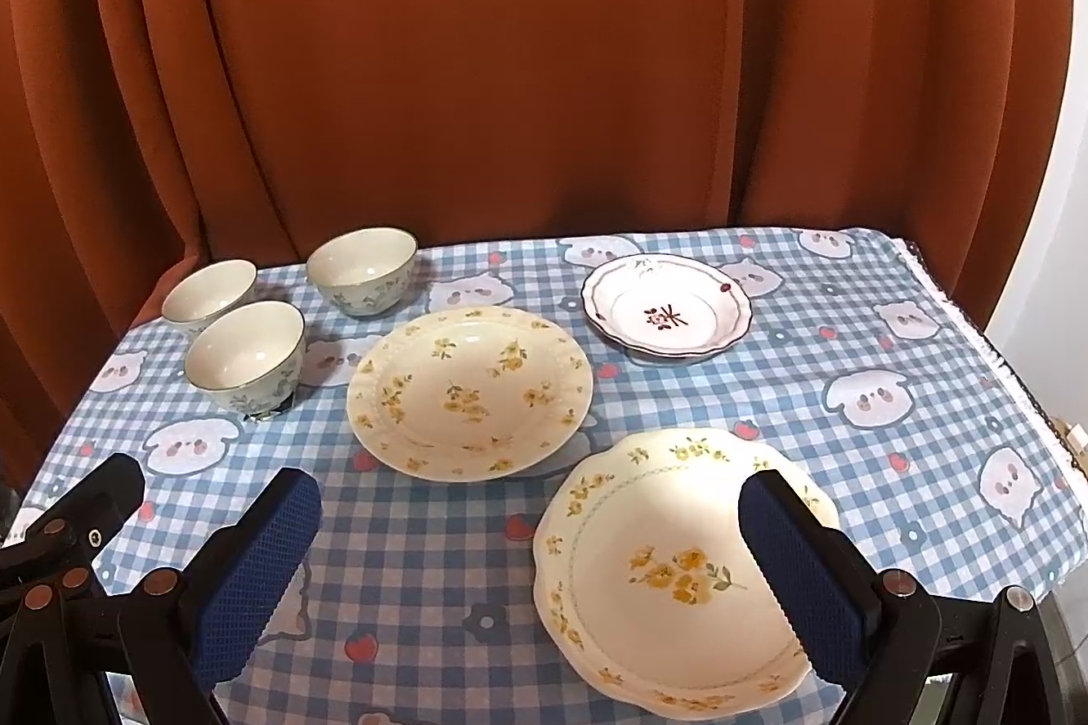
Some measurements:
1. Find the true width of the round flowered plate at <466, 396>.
Approximately 0.203 metres.
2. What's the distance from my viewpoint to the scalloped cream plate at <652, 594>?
Approximately 0.290 metres.
